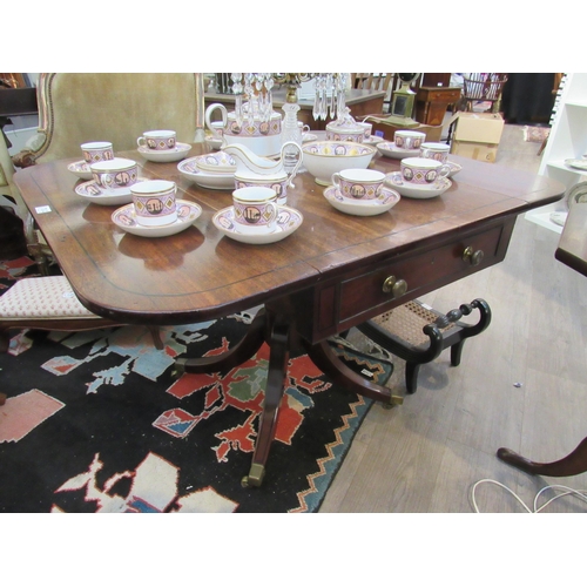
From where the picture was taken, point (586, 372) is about 1568mm away.
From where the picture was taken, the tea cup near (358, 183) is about 982mm away.
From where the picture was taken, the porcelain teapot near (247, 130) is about 1127mm away.
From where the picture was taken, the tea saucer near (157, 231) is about 910mm away.
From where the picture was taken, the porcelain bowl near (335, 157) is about 1098mm away.
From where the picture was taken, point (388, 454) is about 1300mm away.
